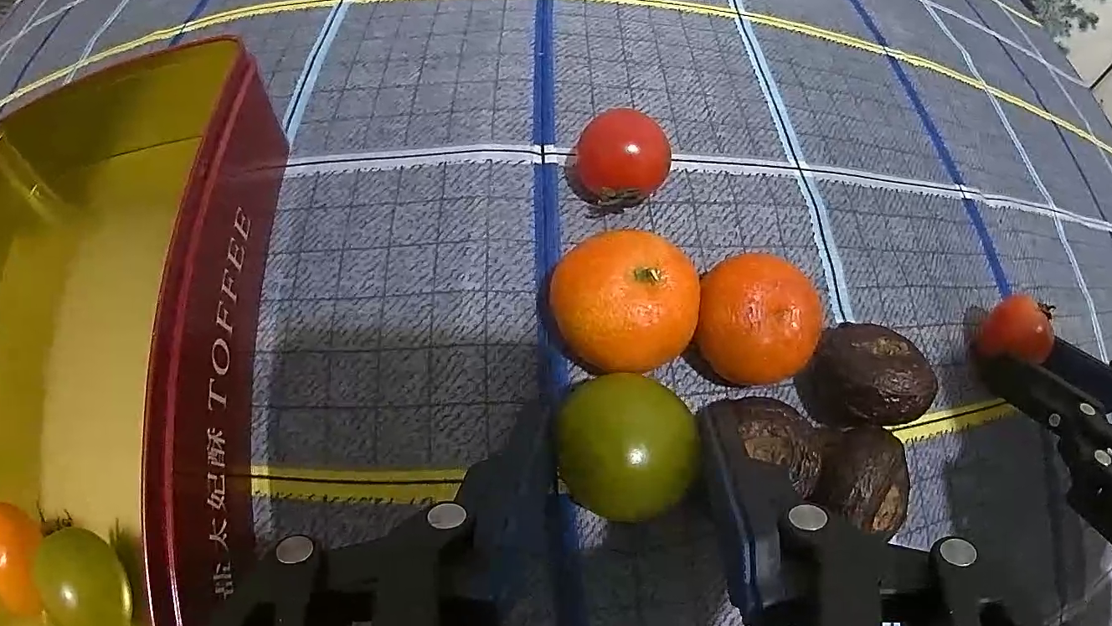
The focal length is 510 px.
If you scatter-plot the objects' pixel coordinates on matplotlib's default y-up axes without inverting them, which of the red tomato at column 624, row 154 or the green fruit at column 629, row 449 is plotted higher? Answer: the green fruit
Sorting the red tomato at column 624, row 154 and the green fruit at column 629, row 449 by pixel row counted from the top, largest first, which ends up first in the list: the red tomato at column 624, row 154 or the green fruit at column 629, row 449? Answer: the green fruit
